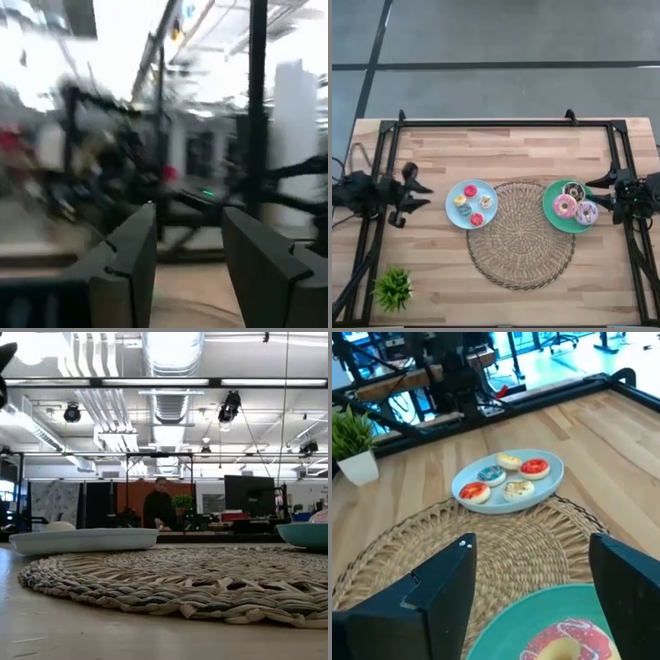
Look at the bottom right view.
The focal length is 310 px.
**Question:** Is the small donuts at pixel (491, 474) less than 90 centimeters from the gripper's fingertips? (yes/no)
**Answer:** Yes.

